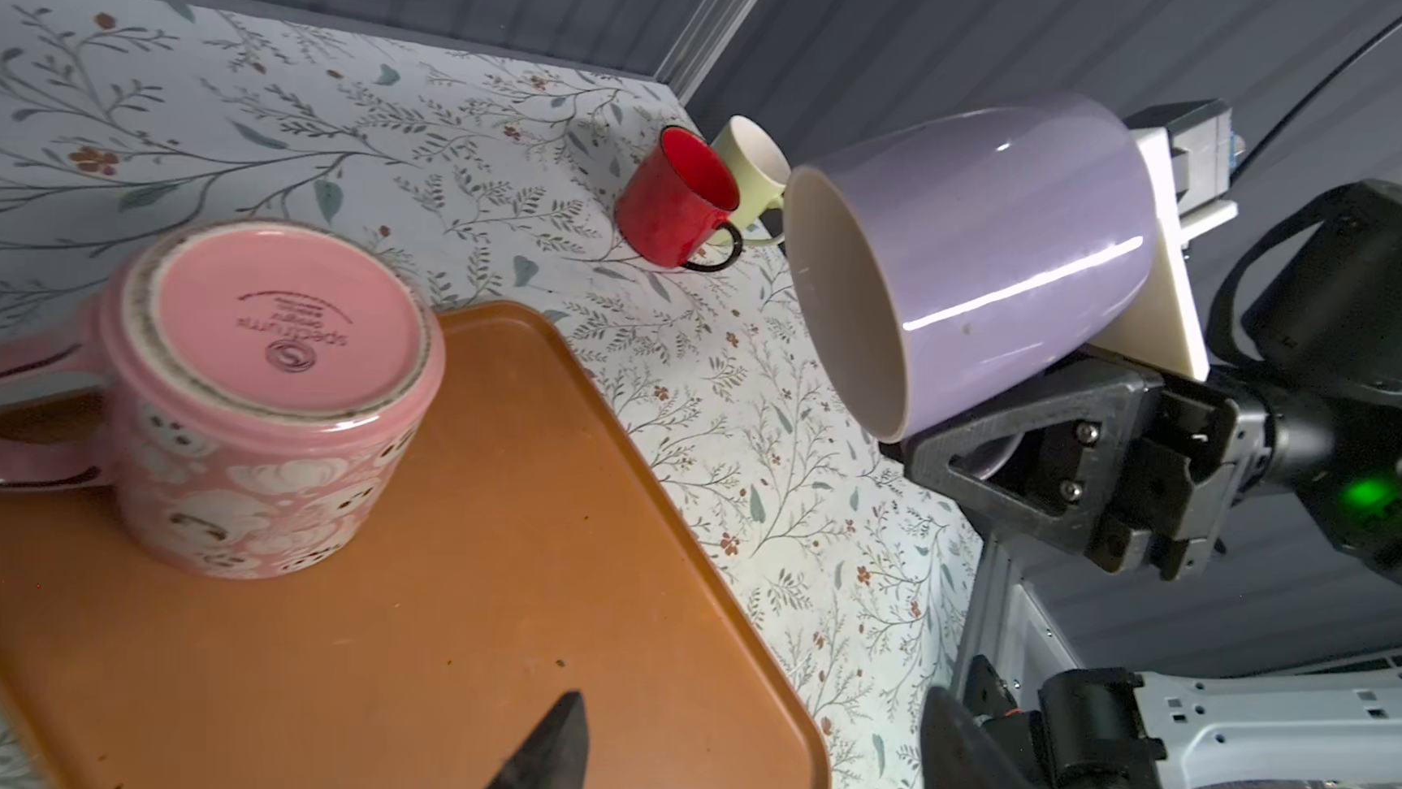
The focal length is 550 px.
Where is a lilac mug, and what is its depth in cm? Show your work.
Position in the image: (984, 257)
Endpoints: (930, 121), (1025, 378)
Size in pixels = √((1025 − 930)² + (378 − 121)²) = 274 px
Actual size ≈ 7.5 cm
Depth = focal length × actual size / size in pixels = 550 × 7.5 / 274 = 15.1 cm
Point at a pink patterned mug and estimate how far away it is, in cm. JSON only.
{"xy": [283, 401], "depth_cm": 16.4}
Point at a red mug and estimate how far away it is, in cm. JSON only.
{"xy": [677, 206], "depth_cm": 47.1}
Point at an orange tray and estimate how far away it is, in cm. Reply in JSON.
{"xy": [377, 680], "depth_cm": 24.0}
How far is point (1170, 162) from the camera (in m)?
0.174
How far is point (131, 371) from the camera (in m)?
0.145
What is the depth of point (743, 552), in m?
0.429
